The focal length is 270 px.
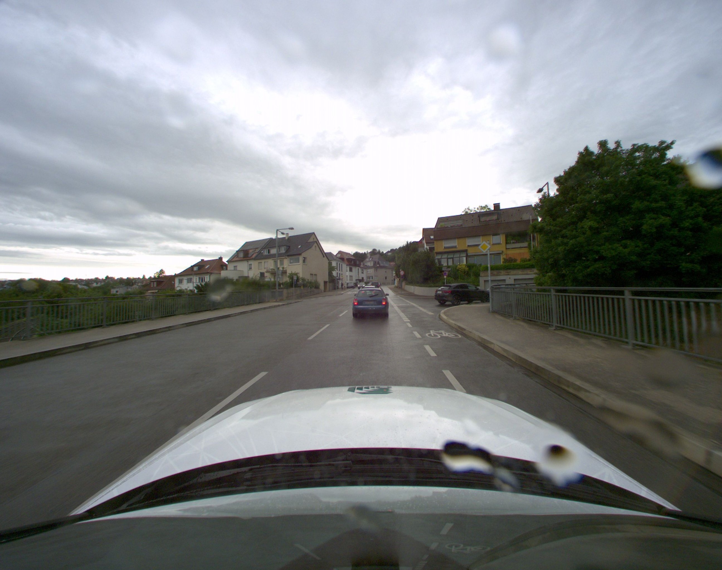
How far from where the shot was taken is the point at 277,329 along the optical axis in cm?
1011

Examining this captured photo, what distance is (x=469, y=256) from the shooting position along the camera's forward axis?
38156mm

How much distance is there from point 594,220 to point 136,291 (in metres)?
55.1

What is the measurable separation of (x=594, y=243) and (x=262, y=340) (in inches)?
597

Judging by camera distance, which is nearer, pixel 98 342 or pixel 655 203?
pixel 98 342

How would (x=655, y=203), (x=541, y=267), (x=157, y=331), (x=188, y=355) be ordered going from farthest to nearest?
(x=541, y=267) > (x=655, y=203) > (x=157, y=331) > (x=188, y=355)

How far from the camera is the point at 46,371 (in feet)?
18.3

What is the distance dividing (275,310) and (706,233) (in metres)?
22.2

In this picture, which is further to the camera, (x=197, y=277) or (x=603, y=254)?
(x=197, y=277)

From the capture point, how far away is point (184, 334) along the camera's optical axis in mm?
9740

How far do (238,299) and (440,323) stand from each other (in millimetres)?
16693

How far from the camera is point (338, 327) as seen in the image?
982 centimetres

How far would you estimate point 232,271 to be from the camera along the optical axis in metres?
55.2

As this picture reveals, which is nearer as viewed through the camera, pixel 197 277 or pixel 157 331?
pixel 157 331

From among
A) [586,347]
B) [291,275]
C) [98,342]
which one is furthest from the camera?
[291,275]

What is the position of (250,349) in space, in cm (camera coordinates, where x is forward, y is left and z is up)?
(663, 283, -161)

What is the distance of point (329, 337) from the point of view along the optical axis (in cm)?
807

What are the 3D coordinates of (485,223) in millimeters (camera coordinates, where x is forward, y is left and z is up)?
(38017, -16872, 8325)

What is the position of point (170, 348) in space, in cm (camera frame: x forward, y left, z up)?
(752, 546, -179)

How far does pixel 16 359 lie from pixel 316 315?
9.90 m

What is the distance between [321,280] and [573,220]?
1728 inches

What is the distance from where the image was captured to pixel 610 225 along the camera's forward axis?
12.9m

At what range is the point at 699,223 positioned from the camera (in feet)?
35.8
